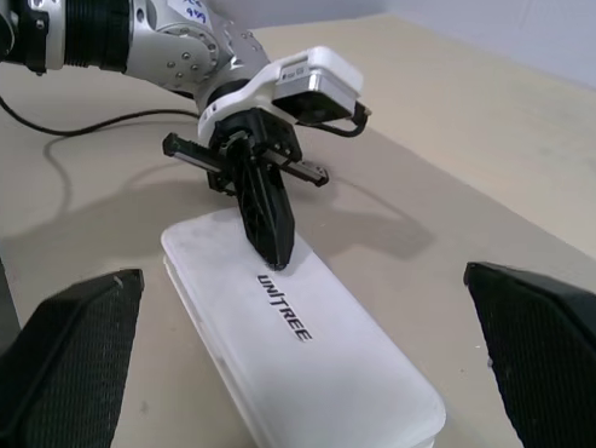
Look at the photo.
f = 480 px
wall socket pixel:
no wall socket in this image
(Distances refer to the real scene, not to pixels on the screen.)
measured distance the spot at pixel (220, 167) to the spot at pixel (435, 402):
18.8 cm
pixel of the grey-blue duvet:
not in view
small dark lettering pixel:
(285, 305)
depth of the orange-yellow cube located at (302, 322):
not in view
